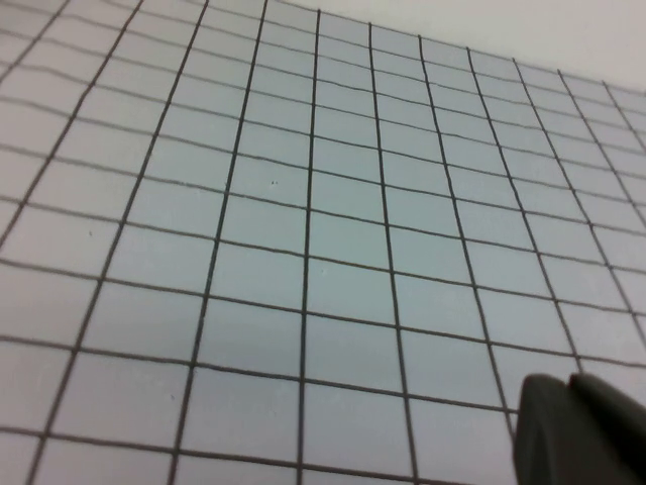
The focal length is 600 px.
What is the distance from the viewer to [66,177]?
0.315 m

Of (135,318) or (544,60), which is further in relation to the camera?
(544,60)

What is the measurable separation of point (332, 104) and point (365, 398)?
0.241m

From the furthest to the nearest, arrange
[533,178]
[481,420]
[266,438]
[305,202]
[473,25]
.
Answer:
[473,25]
[533,178]
[305,202]
[481,420]
[266,438]

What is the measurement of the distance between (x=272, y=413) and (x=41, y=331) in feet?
0.331

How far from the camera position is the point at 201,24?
0.464m

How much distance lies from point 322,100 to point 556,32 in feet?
0.940

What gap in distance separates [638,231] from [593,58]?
24.5 cm

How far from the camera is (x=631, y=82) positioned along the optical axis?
2.089ft

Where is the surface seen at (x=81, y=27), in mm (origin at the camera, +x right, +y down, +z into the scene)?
(-156, -148, 410)

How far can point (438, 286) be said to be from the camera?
34.2 centimetres

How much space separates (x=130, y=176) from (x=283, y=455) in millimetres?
171

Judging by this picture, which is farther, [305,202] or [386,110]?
[386,110]

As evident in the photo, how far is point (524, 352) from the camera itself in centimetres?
32.7

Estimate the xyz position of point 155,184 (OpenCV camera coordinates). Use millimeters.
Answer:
(-86, -35, 331)

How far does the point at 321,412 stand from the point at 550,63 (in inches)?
19.30

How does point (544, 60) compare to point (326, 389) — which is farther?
point (544, 60)

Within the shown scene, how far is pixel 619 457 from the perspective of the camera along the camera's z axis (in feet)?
0.279

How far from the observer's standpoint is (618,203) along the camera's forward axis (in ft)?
1.537

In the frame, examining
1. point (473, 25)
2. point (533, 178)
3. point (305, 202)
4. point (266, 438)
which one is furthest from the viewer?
point (473, 25)

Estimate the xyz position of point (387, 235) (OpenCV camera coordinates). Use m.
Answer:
(0.043, -0.008, 0.360)

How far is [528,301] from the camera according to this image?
35.7cm

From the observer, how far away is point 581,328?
35.4cm
